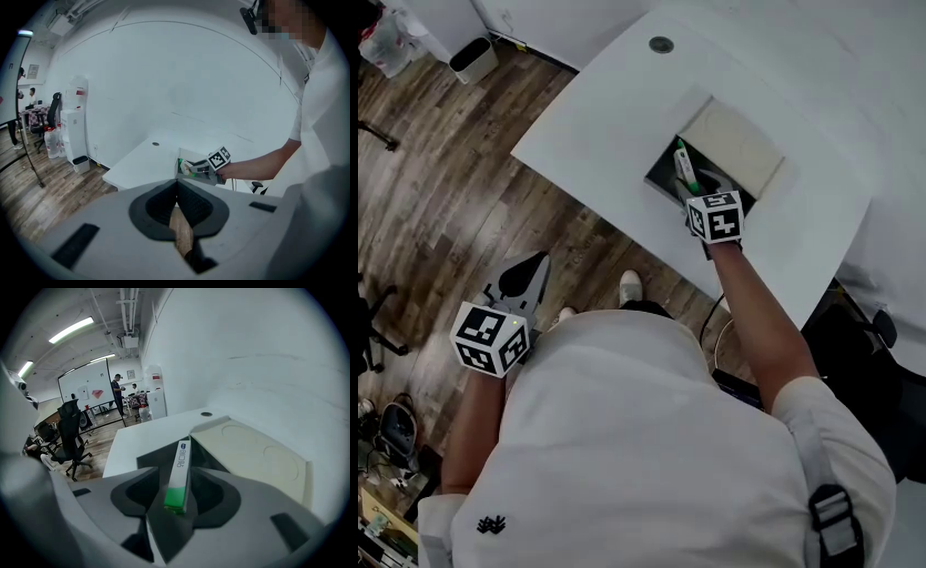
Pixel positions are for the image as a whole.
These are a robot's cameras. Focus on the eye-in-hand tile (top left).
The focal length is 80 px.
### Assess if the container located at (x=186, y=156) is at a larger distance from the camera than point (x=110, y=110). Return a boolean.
false

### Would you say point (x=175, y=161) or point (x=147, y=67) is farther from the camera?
Point (x=147, y=67), by depth.

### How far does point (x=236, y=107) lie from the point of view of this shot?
That's 65.7 cm.

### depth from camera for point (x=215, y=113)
Looks like 69.8 cm.

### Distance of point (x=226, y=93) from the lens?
I'd say 63.1 cm.

